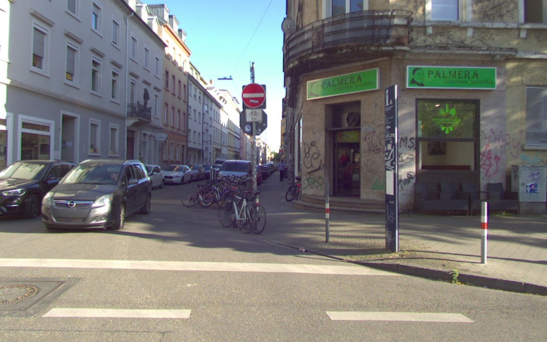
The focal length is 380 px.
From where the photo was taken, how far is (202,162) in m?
51.9

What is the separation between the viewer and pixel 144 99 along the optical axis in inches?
1152

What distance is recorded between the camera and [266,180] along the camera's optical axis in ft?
129

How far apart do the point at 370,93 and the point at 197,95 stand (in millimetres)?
40145

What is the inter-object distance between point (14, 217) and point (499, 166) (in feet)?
43.5

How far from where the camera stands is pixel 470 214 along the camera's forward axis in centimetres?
1102

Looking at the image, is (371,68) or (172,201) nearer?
(371,68)

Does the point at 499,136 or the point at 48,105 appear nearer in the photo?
the point at 499,136

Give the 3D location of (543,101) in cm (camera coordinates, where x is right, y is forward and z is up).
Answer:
(761, 1141, 194)

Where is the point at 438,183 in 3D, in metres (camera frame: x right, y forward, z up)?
(4.52, 10.91, -0.32)

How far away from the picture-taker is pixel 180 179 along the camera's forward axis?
27522mm

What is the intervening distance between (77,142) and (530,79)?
19826mm

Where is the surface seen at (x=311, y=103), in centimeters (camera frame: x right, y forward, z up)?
(125, 1269, 218)

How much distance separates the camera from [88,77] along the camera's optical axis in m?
20.5

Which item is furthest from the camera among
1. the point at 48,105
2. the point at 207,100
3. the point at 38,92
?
the point at 207,100

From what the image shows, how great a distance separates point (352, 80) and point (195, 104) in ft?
124

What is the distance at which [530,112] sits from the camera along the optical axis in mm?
11325

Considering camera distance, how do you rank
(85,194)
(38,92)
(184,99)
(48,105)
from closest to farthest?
(85,194), (38,92), (48,105), (184,99)

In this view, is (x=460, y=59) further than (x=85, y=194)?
Yes

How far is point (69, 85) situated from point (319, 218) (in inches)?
605

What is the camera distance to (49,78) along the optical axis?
16.8 meters

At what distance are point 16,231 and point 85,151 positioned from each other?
13166 mm

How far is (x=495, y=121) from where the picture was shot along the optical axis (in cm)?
1109
